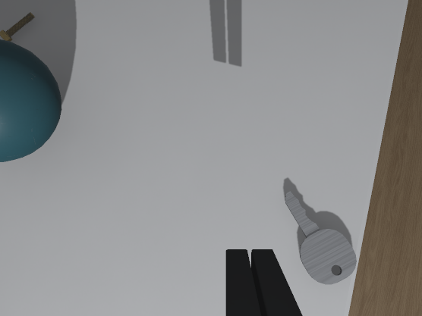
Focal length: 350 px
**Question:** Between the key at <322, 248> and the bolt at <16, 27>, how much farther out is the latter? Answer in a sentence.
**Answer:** Seen from the camera, the bolt at <16, 27> lies further off than the key at <322, 248> by about 62 mm.

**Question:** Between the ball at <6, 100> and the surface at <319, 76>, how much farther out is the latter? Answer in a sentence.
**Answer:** Seen from the camera, the surface at <319, 76> lies further off than the ball at <6, 100> by about 28 mm.

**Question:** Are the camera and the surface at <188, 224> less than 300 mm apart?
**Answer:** Yes.

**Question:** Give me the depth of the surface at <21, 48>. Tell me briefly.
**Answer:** The surface at <21, 48> sits 154 mm from the camera.

